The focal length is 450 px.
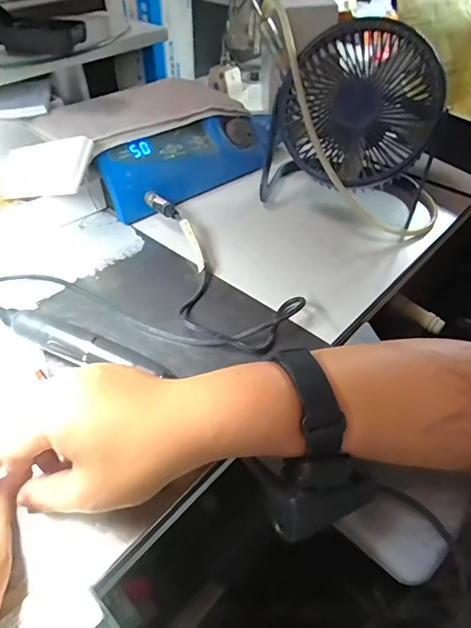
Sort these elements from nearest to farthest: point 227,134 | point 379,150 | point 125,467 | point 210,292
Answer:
point 125,467 < point 210,292 < point 379,150 < point 227,134

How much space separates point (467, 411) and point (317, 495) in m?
0.14

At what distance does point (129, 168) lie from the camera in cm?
49.6

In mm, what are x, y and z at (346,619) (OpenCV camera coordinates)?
(109, 301, 439)

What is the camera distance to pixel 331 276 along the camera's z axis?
442 mm

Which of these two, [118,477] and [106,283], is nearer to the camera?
[118,477]

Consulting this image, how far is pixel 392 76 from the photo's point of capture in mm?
441

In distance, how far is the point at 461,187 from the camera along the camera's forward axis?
59.4 centimetres

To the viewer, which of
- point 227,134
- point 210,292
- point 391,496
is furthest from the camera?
point 227,134

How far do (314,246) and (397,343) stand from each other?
6.58 inches

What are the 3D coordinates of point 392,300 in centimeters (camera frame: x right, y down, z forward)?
(18.1, -1.6, 51.4)

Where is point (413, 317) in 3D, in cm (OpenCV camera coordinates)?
(20.3, 0.4, 50.7)

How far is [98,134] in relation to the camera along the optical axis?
1.588 ft

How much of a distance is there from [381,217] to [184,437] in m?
0.46

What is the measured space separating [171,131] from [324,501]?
440 mm

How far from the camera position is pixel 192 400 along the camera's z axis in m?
0.26

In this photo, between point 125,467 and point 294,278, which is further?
point 294,278

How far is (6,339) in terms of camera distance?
401mm

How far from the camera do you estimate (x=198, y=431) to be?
0.821 feet

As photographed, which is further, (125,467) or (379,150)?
(379,150)

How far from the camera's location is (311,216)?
53.5 cm

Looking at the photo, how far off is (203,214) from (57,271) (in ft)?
0.58

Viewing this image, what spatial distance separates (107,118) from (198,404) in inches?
15.81
